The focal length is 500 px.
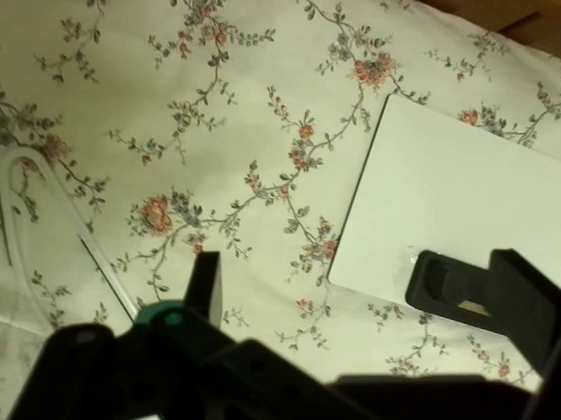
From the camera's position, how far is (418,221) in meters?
0.525

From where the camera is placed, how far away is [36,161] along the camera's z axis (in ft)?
1.464

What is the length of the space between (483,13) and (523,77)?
3.42 inches

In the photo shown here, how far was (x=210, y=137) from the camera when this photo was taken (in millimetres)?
475

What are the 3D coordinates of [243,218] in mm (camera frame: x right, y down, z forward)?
(-37, 8, 489)

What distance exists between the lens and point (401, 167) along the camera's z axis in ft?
1.694

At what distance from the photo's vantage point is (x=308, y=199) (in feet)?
1.642

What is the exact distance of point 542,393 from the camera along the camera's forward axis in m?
0.082

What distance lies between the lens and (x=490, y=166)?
21.14 inches

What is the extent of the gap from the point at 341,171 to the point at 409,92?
109mm

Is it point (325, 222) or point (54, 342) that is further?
point (325, 222)

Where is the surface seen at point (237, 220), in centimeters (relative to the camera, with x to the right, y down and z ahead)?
(-4.2, 1.0, 48.8)

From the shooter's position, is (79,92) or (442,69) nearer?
(79,92)

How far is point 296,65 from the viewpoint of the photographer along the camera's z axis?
0.489 m

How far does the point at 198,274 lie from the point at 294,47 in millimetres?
393

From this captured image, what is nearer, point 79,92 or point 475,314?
point 79,92

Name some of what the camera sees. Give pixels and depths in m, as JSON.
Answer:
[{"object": "black oblong block", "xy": [453, 292], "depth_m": 0.512}]

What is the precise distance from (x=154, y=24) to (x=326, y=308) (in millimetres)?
325
